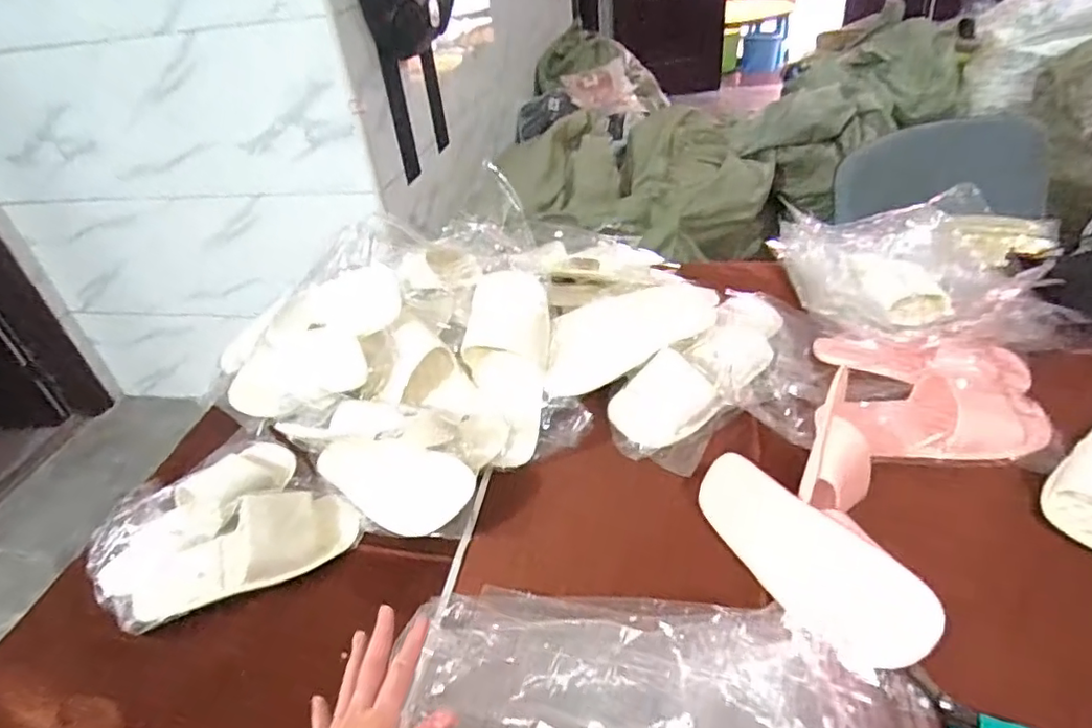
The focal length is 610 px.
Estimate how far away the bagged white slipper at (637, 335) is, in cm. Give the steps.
Edge pixels: (546, 375), (718, 294)
Real size across the line of sight ≈ 25.4 cm
Size in pixels = √((718 − 546)² + (375 − 294)²) = 190 px
Distance from the camera = focal length × real size ÷ size in pixels = 610 × 25.4 ÷ 190 = 81.5 cm
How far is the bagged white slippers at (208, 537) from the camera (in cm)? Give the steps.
Edge pixels: (97, 602), (325, 488)
Real size across the line of sight ≈ 29.1 cm
Size in pixels = √((325 − 97)² + (602 − 488)²) = 255 px
Distance from the camera = focal length × real size ÷ size in pixels = 610 × 29.1 ÷ 255 = 69.6 cm
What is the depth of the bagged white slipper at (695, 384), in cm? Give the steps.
Edge pixels: (752, 293), (632, 459)
Real size across the line of sight ≈ 26.8 cm
Size in pixels = √((752 − 632)² + (459 − 293)²) = 205 px
Distance from the camera = focal length × real size ÷ size in pixels = 610 × 26.8 ÷ 205 = 79.7 cm
